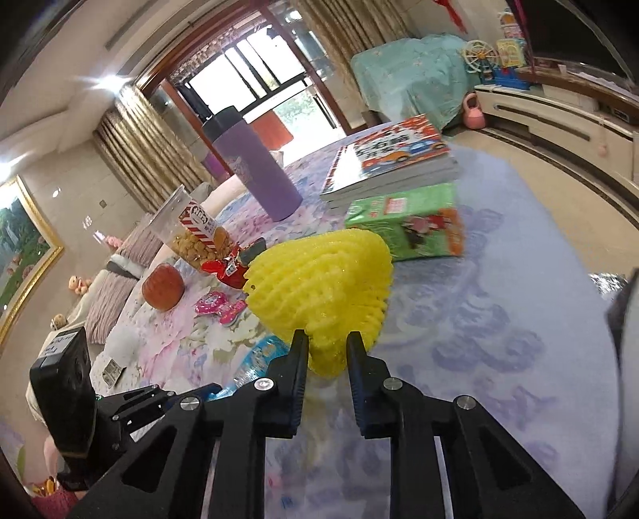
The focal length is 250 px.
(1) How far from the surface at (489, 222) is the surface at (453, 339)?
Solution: Roughly 3.9 inches in a straight line.
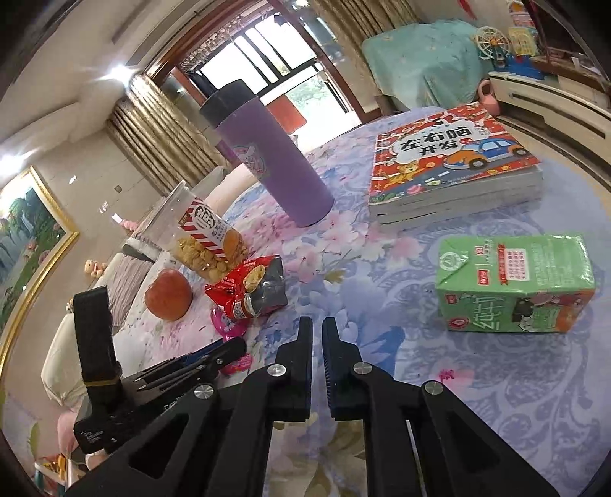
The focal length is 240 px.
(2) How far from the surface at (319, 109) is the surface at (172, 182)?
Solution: Roughly 85.4 inches in a straight line.
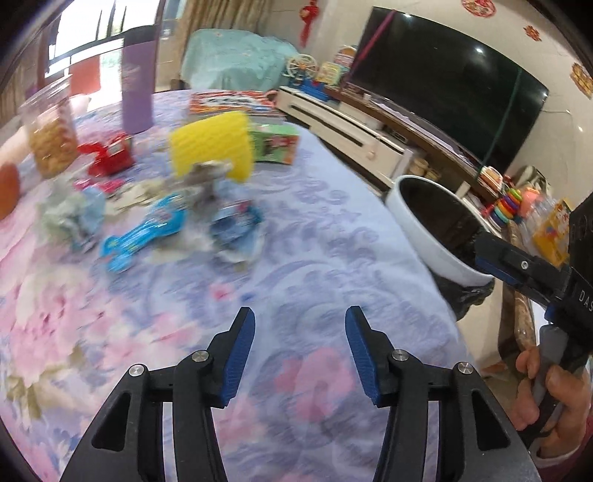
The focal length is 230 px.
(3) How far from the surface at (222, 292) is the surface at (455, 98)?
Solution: Roughly 56.8 inches in a straight line.
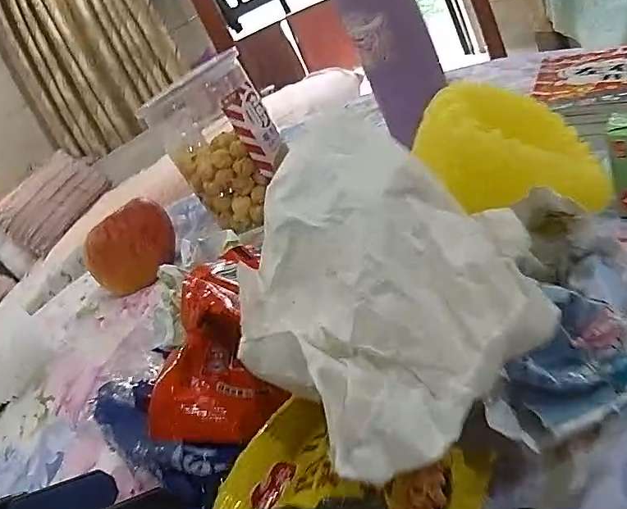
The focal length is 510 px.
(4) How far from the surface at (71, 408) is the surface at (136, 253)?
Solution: Roughly 6.1 inches in a straight line.
